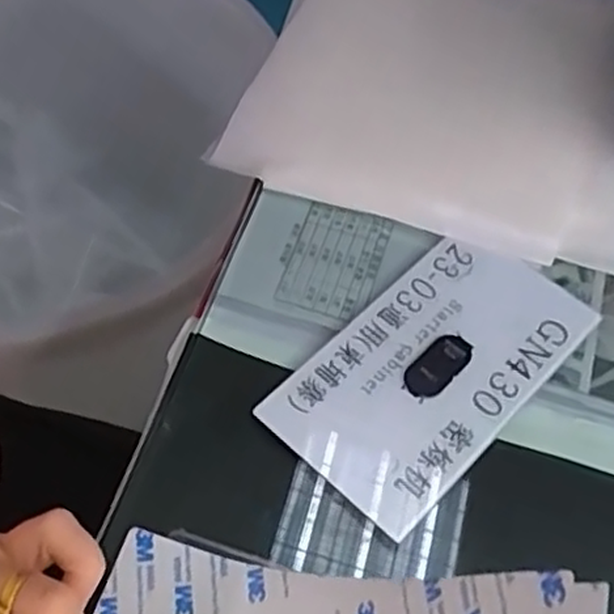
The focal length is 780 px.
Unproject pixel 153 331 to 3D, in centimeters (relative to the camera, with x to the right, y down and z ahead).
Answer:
(-11.5, 1.9, 58.0)

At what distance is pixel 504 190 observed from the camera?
0.419m

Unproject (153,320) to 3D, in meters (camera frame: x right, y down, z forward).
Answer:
(-0.115, 0.010, 0.580)

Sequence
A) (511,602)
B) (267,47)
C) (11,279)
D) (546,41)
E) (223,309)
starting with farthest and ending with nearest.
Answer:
(11,279)
(267,47)
(546,41)
(223,309)
(511,602)

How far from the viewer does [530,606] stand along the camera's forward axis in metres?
0.203

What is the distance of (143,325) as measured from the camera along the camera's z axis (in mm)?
582

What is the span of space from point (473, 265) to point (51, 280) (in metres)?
0.623

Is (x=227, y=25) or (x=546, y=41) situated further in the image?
(x=227, y=25)

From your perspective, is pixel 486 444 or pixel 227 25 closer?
pixel 486 444

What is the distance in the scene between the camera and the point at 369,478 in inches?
12.40

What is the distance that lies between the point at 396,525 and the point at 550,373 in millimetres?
104

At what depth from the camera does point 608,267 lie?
389 millimetres

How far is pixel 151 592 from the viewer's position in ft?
0.922

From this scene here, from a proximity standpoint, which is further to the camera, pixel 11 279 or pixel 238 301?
pixel 11 279

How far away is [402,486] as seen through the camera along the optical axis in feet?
1.035

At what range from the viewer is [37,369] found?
0.574 meters

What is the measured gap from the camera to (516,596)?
0.683ft

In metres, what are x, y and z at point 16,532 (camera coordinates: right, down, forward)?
(-0.101, 0.078, 0.263)

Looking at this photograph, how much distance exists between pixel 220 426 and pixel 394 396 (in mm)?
76

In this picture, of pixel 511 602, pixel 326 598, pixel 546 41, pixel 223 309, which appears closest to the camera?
pixel 511 602

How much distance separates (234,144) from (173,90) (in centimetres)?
50.7

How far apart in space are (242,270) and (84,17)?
24.82 inches

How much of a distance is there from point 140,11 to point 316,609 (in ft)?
2.445
